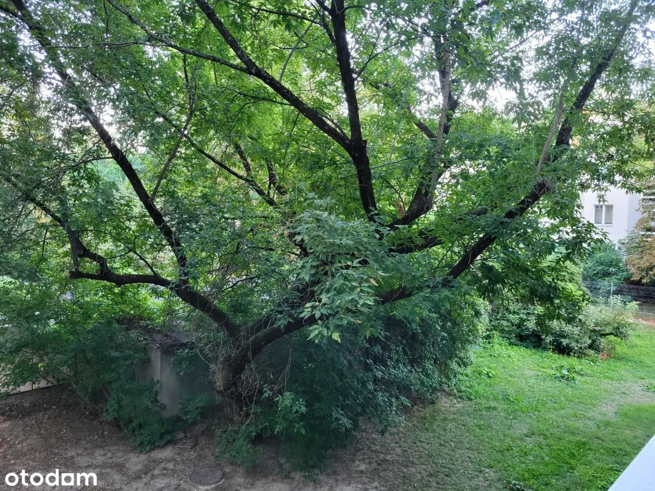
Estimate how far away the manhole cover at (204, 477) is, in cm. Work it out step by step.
Edges: (188, 479), (224, 477)
Actual size ≈ 36.8 cm
Size in the image = √((224 − 188)² + (479 − 477)²) = 36 px
Focal length ≈ 430 px
Depth = focal length × actual size / size in the image = 430 × 36.8 / 36 = 439.6 cm
